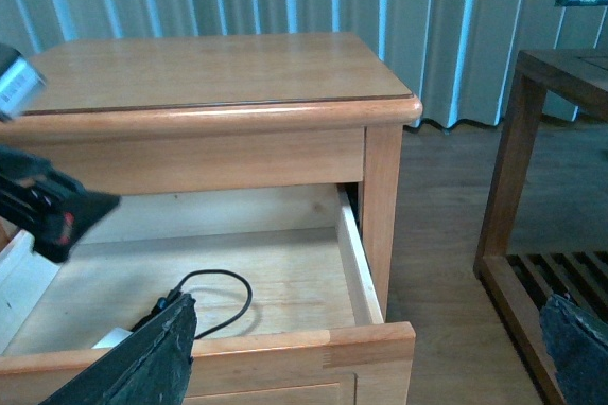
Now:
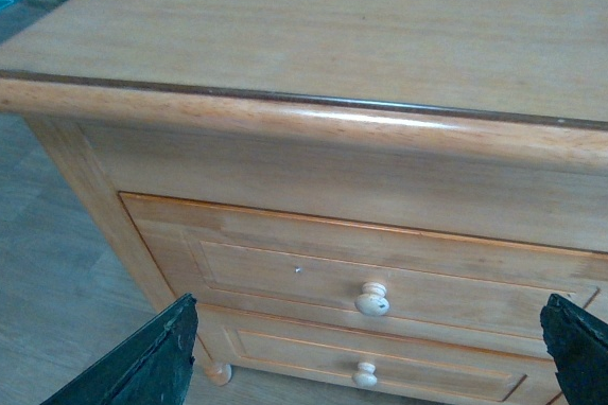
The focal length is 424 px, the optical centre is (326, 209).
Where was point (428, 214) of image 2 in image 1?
[205, 176]
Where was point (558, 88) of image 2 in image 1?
[250, 93]
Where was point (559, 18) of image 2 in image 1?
[267, 72]
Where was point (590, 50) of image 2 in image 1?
[275, 81]
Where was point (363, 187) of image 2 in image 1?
[162, 163]
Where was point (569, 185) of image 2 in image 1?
[267, 139]
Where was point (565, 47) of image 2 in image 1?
[263, 81]
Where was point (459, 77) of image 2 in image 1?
[202, 95]
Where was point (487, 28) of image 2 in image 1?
[226, 78]
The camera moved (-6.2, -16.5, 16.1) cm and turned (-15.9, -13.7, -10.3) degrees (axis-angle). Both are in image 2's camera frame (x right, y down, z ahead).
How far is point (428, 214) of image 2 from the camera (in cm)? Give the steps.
In image 1: (205, 176)
Lens distortion: small
Without the rotation = (205, 176) rotated by (15.9, 13.7, 10.3) degrees = (324, 42)
Parallax in y = 42 - 214 = -172 px
Pixels from centre = 42 - 209 = -167 px
Depth = (focal length * move down - pixels from centre * move ahead) / parallax = (424 * (-16.5) - (-167) * 16.1) / (-172) = (-6996 - (-2688.7)) / (-172) = -4307.3 / (-172) = 25.0 cm
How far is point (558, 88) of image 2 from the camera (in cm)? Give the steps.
In image 1: (250, 93)
Lens distortion: small
Without the rotation = (250, 93) rotated by (15.9, 13.7, 10.3) degrees = (385, -50)
Parallax in x = 385 - 558 = -173 px
Pixels from centre = 385 - 326 = 59 px
Depth = (focal length * move right - pixels from centre * move ahead) / parallax = (424 * (-6.2) - 59 * 16.1) / (-173) = (-2628.8 - 949.9) / (-173) = -3578.7 / (-173) = 20.7 cm
